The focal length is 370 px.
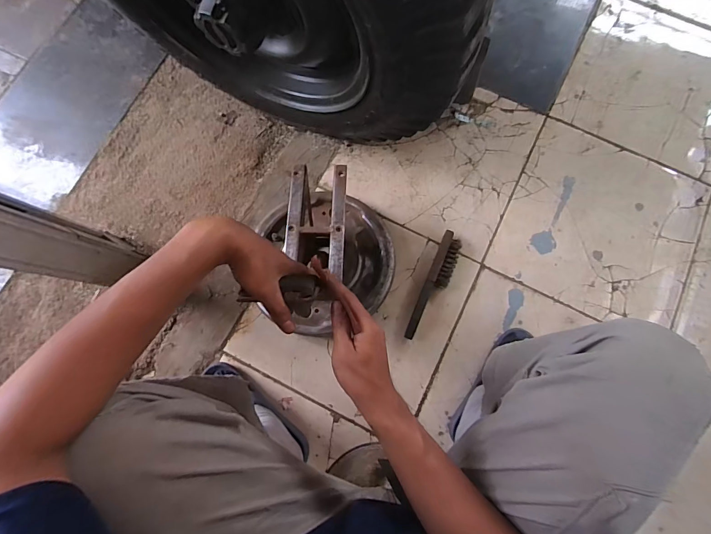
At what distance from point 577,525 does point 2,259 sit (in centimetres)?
73.6

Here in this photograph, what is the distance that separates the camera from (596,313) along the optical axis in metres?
0.741

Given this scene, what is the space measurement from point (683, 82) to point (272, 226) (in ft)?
3.251

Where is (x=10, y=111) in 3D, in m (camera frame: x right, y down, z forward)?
(-0.838, -0.380, 0.914)

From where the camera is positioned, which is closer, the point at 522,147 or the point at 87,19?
the point at 522,147

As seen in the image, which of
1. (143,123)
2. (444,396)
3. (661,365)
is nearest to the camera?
(661,365)

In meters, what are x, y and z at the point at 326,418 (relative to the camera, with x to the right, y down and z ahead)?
(-0.054, 0.291, 0.720)

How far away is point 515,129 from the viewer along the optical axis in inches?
33.10

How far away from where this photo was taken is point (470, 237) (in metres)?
0.783

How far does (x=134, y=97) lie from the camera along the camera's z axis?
90.1cm

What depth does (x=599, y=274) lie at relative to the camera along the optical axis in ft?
2.479

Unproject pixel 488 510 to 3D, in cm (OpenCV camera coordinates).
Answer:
(13.5, 24.6, 37.3)

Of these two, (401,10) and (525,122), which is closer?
(401,10)

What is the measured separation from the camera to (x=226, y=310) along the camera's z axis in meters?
0.773

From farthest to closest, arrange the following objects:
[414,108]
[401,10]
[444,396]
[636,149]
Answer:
[636,149], [444,396], [414,108], [401,10]

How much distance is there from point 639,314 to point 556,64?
1.979 feet

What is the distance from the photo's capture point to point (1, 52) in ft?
3.096

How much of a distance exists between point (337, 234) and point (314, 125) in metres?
0.292

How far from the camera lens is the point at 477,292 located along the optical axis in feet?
2.509

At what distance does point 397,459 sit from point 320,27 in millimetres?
584

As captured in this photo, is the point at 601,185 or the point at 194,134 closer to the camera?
the point at 601,185

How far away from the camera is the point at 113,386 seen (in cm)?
30.9

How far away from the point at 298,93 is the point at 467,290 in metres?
0.523
